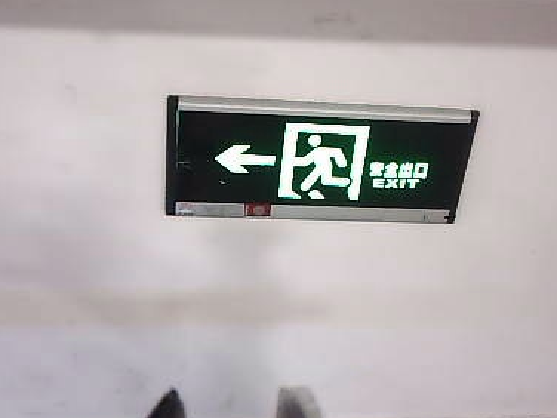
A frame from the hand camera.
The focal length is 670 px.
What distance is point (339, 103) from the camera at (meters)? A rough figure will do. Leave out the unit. 0.76
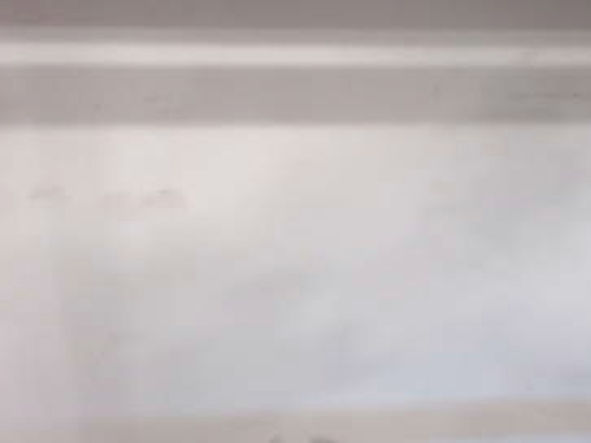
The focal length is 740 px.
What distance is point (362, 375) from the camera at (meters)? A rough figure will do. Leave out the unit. 0.82
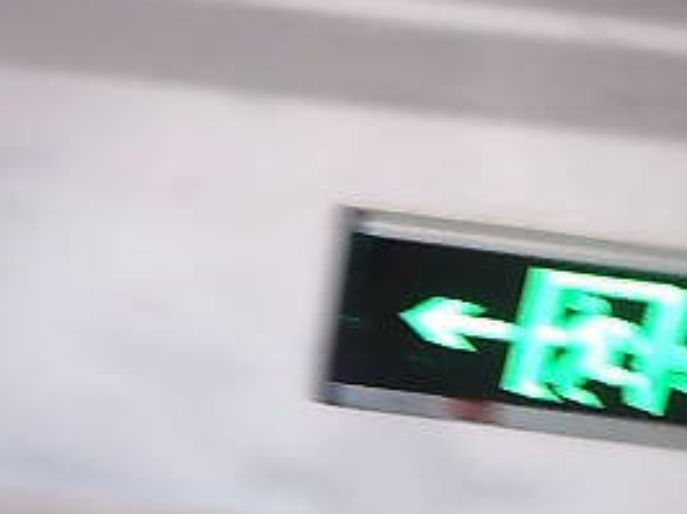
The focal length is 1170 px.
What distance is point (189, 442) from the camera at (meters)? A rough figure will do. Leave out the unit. 0.66
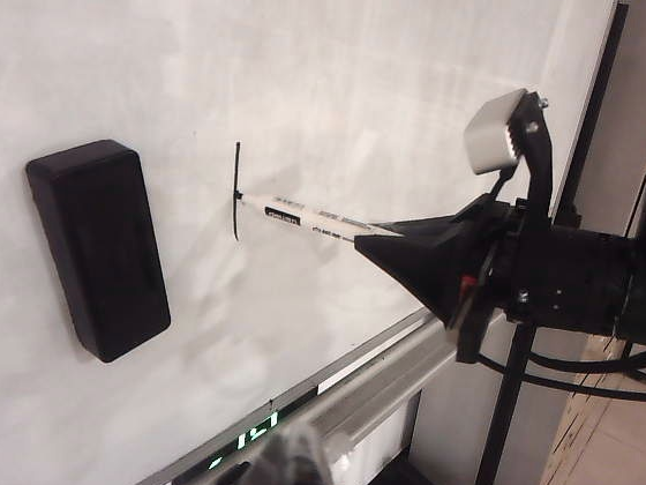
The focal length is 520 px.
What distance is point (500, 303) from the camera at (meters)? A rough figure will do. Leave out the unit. 0.28
